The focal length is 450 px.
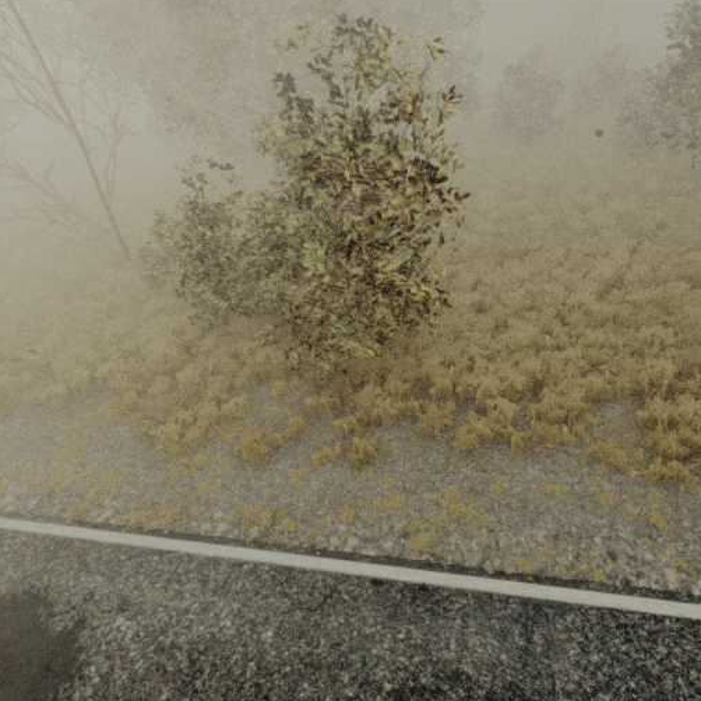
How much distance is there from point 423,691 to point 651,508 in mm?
3820

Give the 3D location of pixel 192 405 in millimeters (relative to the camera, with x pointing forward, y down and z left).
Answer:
(8805, 1040, 3005)

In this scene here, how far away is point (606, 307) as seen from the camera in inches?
368

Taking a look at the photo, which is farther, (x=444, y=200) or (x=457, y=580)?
(x=457, y=580)

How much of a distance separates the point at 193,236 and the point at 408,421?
210 inches

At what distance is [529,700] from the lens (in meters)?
4.43

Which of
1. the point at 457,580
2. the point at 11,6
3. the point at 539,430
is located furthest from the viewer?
the point at 11,6

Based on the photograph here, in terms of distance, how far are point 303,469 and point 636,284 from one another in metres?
8.81

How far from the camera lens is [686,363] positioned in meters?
7.74

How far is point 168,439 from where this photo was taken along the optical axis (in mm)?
8131

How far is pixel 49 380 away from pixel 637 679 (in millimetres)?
12029

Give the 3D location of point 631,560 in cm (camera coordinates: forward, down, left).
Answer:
(547, 262, -353)

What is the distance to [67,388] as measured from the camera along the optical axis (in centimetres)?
1014

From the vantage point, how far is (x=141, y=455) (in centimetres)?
833

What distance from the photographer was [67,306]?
1357 cm

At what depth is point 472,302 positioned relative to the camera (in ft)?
35.1

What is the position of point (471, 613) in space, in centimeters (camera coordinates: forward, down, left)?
(518, 303, -141)

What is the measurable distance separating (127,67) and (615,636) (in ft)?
91.2

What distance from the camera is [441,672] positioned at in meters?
4.76

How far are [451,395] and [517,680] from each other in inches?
180

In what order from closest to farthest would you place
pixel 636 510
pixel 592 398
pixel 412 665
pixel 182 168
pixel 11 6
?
1. pixel 412 665
2. pixel 636 510
3. pixel 592 398
4. pixel 182 168
5. pixel 11 6

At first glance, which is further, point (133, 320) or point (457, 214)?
point (457, 214)
